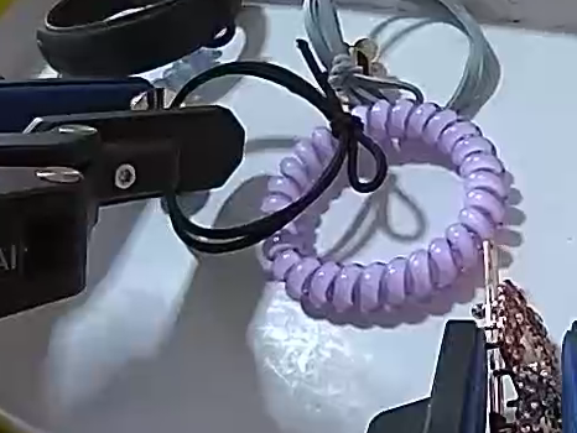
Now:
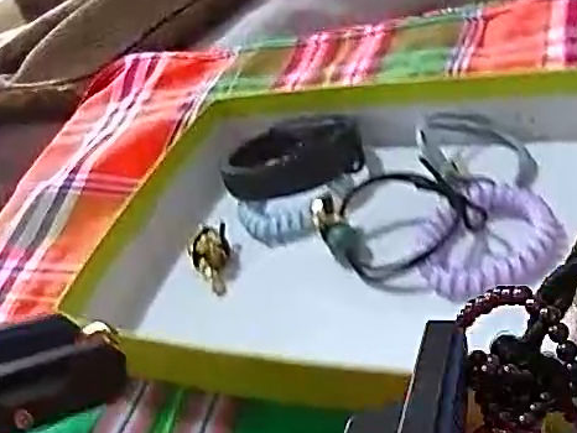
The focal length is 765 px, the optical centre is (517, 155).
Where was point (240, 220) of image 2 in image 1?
hidden
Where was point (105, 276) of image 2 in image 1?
out of view
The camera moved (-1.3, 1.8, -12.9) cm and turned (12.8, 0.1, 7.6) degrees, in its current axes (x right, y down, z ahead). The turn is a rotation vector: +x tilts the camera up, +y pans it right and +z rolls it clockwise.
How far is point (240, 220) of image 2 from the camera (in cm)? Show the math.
Match in image 1: hidden, so can't triangulate
Estimated depth ~ 32.8 cm
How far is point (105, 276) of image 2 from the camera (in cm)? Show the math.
Match in image 1: out of view, so can't triangulate
Estimated depth ~ 28.3 cm
